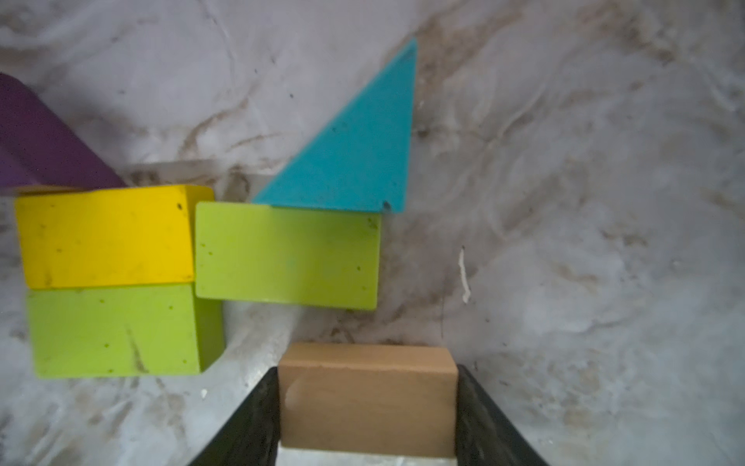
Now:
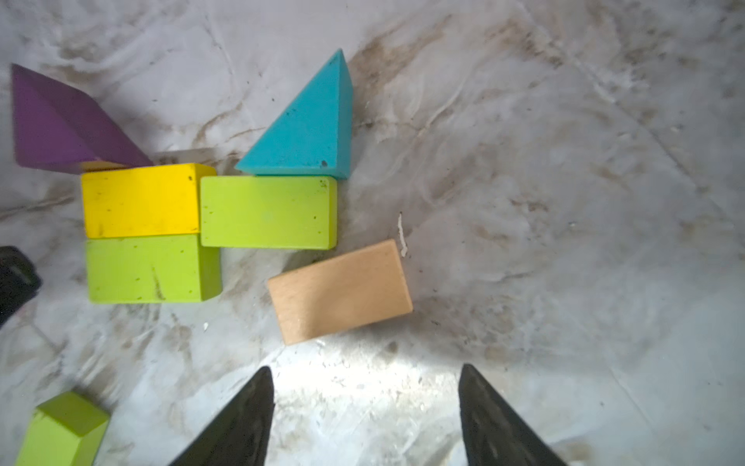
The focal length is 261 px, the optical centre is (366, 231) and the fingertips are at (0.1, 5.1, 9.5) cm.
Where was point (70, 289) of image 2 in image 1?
[9, 348]
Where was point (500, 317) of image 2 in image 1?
[584, 374]
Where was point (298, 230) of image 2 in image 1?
[335, 284]
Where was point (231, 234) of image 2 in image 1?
[239, 284]
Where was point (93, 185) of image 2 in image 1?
[34, 214]
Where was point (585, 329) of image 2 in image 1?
[684, 387]
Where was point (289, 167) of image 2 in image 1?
[333, 207]
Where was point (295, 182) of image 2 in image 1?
[332, 219]
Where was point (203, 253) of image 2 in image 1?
[199, 308]
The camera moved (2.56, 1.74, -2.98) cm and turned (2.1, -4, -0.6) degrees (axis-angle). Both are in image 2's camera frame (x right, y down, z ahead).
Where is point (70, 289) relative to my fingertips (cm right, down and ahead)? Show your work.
Match in image 1: (9, 348)
Lens distortion: small
Corrected for the turn = (9, 348) rotated by (-2.1, 4, 0.6) degrees = (51, 346)
Disparity in y = 346 - 289 = 57 px
Pixels from centre = 346 - 231 = 115 px
Depth = (focal length · move down - pixels from centre · move ahead) / disparity = (261 · 1.74 - 115 · (-2.98)) / 57 = (454.14 - (-342.7)) / 57 = 796.84 / 57 = 14.0 cm
Right of the camera ≈ -15.9 cm
Down from the camera ≈ 2.9 cm
Offset = (right, down, depth) - fingertips = (-15.9, 2.9, 14.0) - (0.1, 5.1, 9.5) = (-16.0, -2.2, 4.5) cm
Would the fingertips close on that exact spot? no
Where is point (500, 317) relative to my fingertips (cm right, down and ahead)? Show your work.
Match in image 1: (584, 374)
Lens distortion: small
Corrected for the turn = (584, 374) rotated by (-2.1, 4, 0.6) degrees = (621, 399)
Disparity in x = 621 - 500 = 121 px
Pixels from centre = 621 - 366 = 255 px
Depth = (focal length · move right - pixels from centre · move ahead) / disparity = (261 · 2.56 - 255 · (-2.98)) / 121 = (668.16 - (-759.9)) / 121 = 1428.06 / 121 = 11.8 cm
Right of the camera ≈ 6.1 cm
Down from the camera ≈ 3.6 cm
Offset = (right, down, depth) - fingertips = (6.1, 3.6, 11.8) - (0.1, 5.1, 9.5) = (6.0, -1.5, 2.3) cm
Would the fingertips close on that exact spot? no
